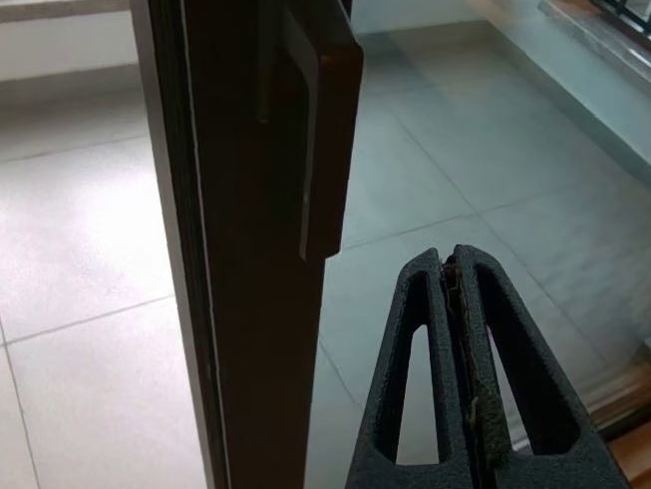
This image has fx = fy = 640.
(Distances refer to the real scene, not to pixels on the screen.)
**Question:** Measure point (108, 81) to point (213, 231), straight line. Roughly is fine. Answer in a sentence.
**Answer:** They're about 177 cm apart.

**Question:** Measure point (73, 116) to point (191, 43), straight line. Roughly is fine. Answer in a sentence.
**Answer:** They're about 178 cm apart.

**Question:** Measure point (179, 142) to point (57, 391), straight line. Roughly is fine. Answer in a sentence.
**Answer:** They're about 114 cm apart.

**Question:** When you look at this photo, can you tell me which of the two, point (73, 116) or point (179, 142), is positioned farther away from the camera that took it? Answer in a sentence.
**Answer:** Point (73, 116) is deeper.

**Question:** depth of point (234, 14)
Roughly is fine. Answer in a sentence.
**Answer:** It's about 28 cm away.

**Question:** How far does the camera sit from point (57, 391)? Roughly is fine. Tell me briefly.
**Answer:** Roughly 133 cm.

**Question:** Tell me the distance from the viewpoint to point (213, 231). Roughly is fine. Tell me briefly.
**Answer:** Approximately 36 cm.

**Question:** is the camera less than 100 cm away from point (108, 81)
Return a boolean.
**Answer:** False

